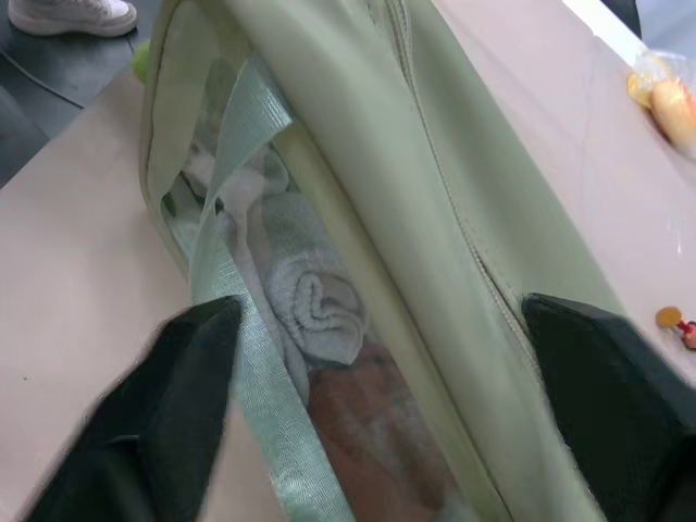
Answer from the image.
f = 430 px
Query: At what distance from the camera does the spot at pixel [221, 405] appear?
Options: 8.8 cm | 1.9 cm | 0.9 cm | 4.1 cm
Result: 8.8 cm
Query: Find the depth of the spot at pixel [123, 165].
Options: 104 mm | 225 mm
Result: 225 mm
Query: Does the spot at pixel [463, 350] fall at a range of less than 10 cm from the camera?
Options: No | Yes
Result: Yes
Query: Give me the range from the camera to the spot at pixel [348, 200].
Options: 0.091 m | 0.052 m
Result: 0.091 m
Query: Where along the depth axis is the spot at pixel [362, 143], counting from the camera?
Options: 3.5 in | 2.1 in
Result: 3.5 in
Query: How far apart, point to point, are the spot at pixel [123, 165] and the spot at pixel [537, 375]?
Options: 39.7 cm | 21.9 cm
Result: 21.9 cm
